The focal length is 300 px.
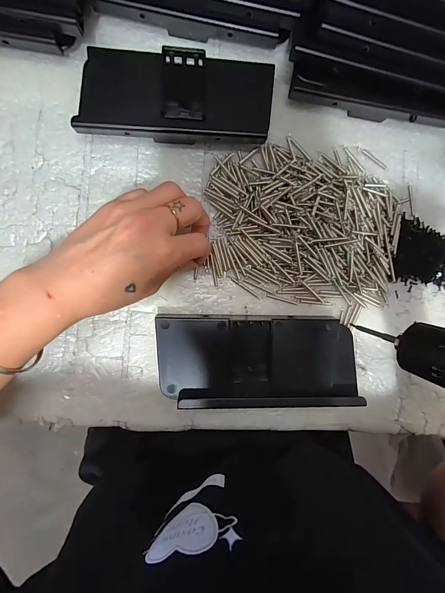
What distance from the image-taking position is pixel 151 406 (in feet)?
0.911

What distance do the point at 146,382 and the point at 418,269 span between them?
0.289 m

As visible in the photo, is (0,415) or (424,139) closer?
(0,415)

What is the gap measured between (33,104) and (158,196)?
168 mm

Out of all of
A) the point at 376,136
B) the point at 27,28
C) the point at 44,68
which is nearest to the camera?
the point at 27,28

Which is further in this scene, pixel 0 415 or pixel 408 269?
pixel 408 269

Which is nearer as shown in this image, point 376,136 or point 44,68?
point 44,68

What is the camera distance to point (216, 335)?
273 mm

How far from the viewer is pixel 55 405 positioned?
0.269 metres

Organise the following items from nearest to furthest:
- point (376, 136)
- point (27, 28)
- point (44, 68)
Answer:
point (27, 28) → point (44, 68) → point (376, 136)

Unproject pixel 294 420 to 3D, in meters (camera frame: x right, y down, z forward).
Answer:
(0.069, 0.120, 0.291)

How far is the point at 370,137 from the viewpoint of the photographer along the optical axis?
0.314 m

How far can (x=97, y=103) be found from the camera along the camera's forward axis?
0.269 meters

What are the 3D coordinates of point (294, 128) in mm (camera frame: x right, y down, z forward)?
(72, -167, 305)

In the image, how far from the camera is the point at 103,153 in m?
0.285

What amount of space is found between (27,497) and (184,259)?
1164 mm

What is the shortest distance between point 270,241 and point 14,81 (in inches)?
10.83

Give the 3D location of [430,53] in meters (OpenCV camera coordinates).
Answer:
(0.176, -0.205, 0.259)

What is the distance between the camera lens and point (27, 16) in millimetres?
248

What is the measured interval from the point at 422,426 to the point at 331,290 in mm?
167

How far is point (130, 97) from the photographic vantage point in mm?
271

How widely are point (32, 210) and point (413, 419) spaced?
1.366 feet

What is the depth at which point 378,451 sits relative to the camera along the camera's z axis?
2.494 feet
